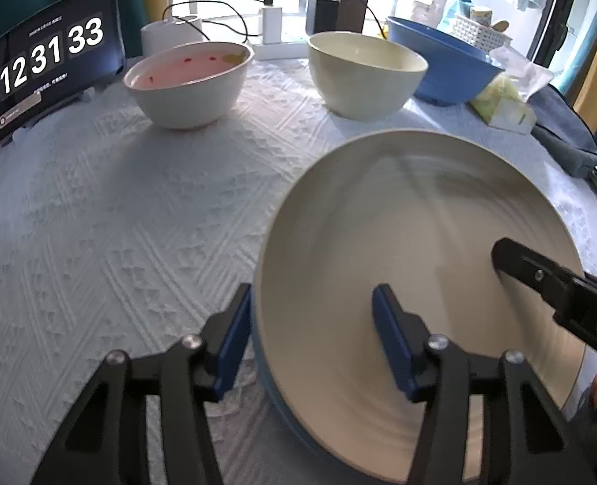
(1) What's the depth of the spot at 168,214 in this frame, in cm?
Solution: Around 16.3 centimetres.
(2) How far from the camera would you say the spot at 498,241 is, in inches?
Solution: Around 5.1 inches.
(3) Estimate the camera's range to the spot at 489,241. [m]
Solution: Around 0.141 metres.
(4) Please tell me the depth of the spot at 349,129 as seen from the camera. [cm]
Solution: Around 22.7 centimetres.
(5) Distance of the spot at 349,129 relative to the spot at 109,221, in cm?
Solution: Around 21.3 centimetres.
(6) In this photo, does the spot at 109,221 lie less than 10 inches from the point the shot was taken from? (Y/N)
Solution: Y.
